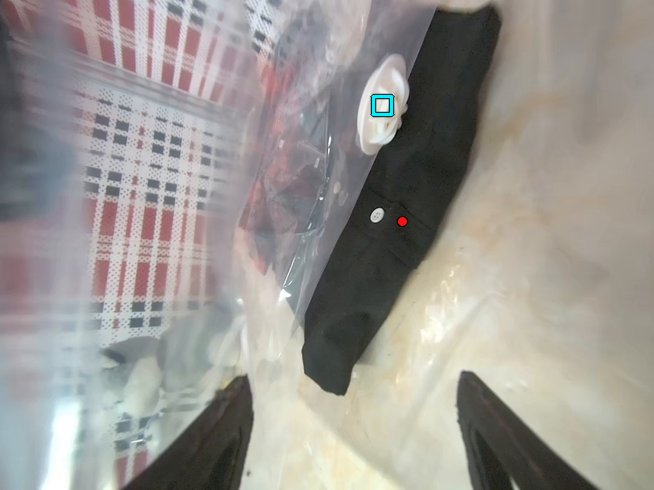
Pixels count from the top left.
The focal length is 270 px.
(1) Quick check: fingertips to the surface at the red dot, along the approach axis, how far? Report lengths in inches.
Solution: 4.2 inches
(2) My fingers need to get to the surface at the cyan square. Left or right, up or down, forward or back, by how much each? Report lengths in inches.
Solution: 0.7 inches right; 3.2 inches up; 4.6 inches forward
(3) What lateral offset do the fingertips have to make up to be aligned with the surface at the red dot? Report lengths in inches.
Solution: 1.3 inches right
